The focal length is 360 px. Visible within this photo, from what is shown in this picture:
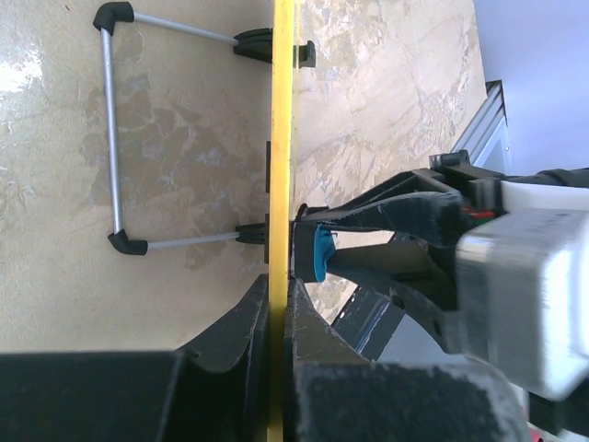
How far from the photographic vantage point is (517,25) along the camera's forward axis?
1.923 feet

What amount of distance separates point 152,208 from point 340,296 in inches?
9.65

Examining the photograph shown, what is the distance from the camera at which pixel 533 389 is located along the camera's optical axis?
3.54 inches

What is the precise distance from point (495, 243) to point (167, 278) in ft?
0.762

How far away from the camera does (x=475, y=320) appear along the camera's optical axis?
0.335 ft

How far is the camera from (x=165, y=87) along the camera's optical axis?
0.814ft

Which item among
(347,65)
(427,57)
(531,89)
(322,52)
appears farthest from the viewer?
(531,89)

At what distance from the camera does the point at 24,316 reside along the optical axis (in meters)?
0.209

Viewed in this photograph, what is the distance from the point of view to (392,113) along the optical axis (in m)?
0.446

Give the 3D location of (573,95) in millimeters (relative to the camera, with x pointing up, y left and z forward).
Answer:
(221, -471, 611)

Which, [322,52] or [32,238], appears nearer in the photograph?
[32,238]

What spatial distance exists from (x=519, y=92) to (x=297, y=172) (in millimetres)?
553

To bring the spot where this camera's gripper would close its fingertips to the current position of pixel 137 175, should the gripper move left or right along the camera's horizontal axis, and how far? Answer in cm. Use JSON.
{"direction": "left", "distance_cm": 10.3}

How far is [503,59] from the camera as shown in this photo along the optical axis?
0.635 meters

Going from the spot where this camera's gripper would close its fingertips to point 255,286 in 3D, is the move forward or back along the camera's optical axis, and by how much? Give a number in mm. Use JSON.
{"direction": "back", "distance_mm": 22}

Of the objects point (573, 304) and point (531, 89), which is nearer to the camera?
point (573, 304)

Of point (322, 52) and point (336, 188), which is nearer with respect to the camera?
point (322, 52)

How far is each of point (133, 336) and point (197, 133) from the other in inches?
6.12

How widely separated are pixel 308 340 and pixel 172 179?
21.1 centimetres

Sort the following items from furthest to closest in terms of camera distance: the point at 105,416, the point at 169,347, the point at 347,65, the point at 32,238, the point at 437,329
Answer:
the point at 347,65
the point at 169,347
the point at 32,238
the point at 437,329
the point at 105,416

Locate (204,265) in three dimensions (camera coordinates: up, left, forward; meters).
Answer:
(-0.034, 0.077, 0.288)

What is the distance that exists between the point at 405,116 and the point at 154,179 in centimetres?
34.1

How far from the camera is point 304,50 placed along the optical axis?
0.973 feet

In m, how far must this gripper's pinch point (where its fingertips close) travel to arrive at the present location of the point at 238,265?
0.170

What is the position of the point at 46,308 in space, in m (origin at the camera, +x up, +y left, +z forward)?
(-0.051, 0.154, 0.215)

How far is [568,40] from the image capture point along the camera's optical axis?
1.850 feet

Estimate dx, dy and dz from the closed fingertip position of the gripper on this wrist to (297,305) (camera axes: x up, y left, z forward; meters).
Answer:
(0.000, -0.007, -0.041)
